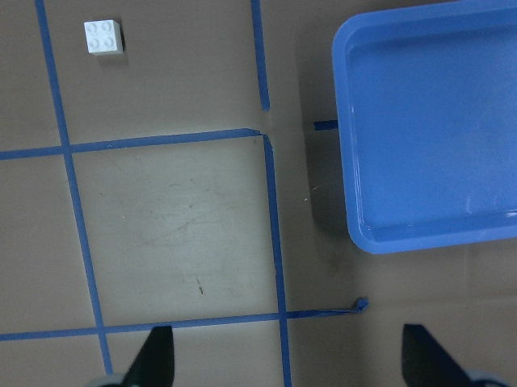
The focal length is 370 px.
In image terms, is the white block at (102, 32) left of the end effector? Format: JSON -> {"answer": true}
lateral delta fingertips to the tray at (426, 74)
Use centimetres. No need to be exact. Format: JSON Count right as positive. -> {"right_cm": 18}
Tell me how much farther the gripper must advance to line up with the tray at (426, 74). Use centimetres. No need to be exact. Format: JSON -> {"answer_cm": 28}
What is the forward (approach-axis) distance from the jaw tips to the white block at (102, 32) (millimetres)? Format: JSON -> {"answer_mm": 270}
